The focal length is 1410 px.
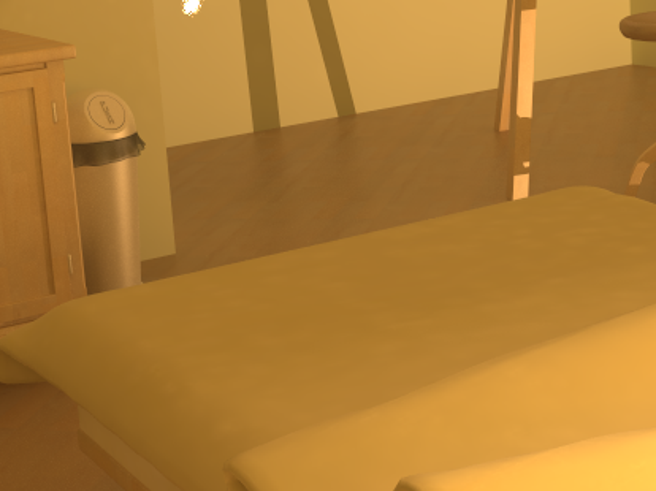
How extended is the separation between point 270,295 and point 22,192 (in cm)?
102

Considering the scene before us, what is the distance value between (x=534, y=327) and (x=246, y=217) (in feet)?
7.98

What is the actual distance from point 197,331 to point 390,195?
2.50 m

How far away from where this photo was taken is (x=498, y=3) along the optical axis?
613cm

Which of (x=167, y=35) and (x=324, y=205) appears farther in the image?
(x=167, y=35)

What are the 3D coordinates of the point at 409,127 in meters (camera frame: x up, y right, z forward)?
(0.46, 0.32, 5.50)

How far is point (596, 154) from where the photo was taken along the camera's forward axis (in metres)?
4.84

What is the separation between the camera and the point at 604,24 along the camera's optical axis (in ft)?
21.2

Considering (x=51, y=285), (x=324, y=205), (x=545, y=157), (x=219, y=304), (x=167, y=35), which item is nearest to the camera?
(x=219, y=304)

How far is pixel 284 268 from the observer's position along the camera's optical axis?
2294 mm

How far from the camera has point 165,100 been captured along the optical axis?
540 centimetres

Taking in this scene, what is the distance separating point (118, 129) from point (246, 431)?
194 cm

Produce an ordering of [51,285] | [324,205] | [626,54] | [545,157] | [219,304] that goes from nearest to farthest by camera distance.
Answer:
[219,304] < [51,285] < [324,205] < [545,157] < [626,54]

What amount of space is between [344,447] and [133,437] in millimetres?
417

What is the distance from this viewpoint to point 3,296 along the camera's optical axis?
3012 millimetres

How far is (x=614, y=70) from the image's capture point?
6.46 metres

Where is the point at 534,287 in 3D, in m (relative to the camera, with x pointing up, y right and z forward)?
(-0.06, 0.30, 2.12)

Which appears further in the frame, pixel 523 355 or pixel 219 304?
pixel 219 304

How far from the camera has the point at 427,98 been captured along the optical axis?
603 centimetres

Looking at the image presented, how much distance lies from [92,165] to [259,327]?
1557 mm

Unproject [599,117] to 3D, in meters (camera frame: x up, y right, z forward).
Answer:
(0.49, 1.03, 5.43)

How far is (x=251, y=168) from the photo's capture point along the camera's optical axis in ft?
16.3
